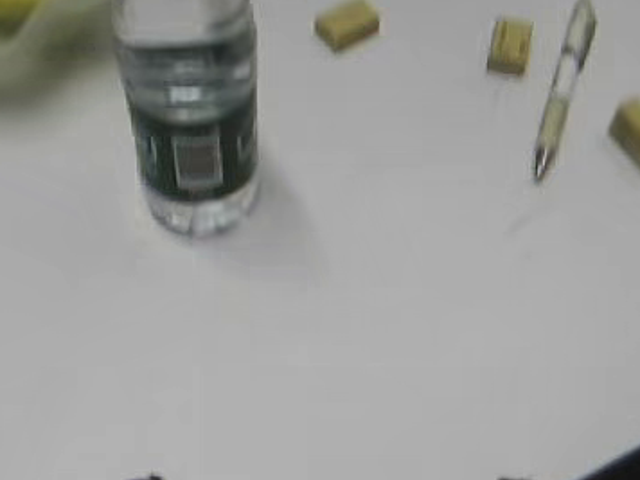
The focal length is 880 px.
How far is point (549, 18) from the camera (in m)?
0.525
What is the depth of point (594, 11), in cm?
52.9
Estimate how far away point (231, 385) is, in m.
0.387
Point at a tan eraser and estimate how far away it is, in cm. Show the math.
Position in the image: (353, 22)
Edge pixels: (321, 37), (374, 10)
Span in the image = √((374 - 321)² + (37 - 10)²) = 59 px
Real span ≈ 3.5 cm
Distance = focal length × real span / span in the image = 880 × 3.5 / 59 = 52.2 cm
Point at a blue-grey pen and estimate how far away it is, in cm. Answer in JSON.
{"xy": [581, 31], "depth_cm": 52.0}
